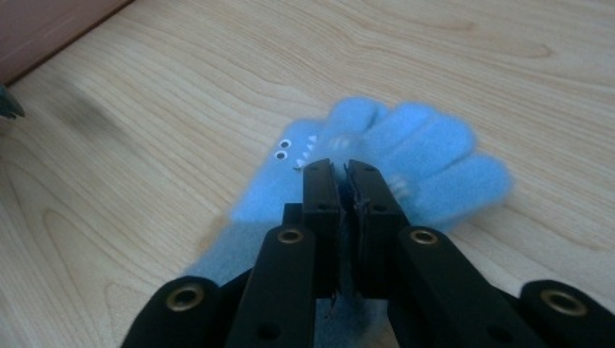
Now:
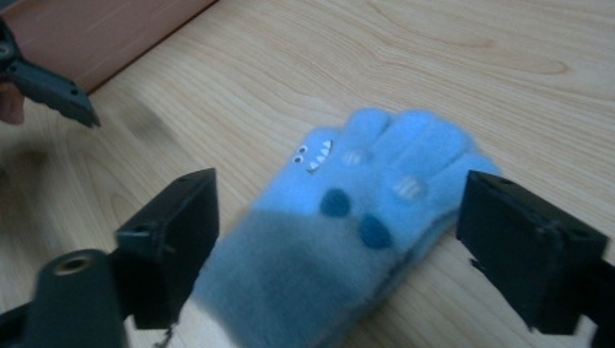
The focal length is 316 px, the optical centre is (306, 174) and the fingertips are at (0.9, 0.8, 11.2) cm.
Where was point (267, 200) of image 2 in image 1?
[249, 205]
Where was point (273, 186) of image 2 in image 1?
[254, 188]
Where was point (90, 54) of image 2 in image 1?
[5, 36]
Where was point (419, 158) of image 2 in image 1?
[416, 155]
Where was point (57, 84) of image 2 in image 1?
out of view
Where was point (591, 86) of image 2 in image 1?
[576, 69]
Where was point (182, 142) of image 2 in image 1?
[132, 143]
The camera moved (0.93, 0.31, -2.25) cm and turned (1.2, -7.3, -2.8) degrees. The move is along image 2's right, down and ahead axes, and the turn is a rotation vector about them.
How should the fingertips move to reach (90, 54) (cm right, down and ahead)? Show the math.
Match in image 1: (5, 36)
Lens distortion: small, but the shift is too small to rely on once the turn is undone
Estimated depth ≈ 24.1 cm
Right of the camera ≈ -16.6 cm
Down from the camera ≈ -9.3 cm
From the fingertips = (right, down, depth) − fingertips = (-16.6, -9.3, 24.1) − (0.9, 0.8, 11.2) = (-17.5, -10.1, 12.9) cm
Would the fingertips close on that exact spot? no
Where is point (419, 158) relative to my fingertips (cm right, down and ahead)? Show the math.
Match in image 1: (416, 155)
Lens distortion: small
Without the rotation = (416, 155) rotated by (-1.2, 7.3, 2.8) degrees = (464, 167)
Disparity in x = 464 − 419 = 45 px
Pixels from centre = 464 − 306 = 158 px
Depth = (focal length × move right − pixels from centre × move ahead) / disparity = (316 × 0.93 − 158 × (-2.25)) / 45 = (293.88 − (-355.5)) / 45 = 649.38 / 45 = 14.4 cm
Right of the camera = (x − centre x) × depth / focal length = (419 − 306) × 14.4 / 316 = 5.1 cm
Down from the camera = (y − centre y) × depth / focal length = (158 − 174) × 14.4 / 316 = -0.7 cm
From the fingertips = (right, down, depth) − fingertips = (5.1, -0.7, 14.4) − (0.9, 0.8, 11.2) = (4.2, -1.5, 3.2) cm
Would the fingertips close on that exact spot? no
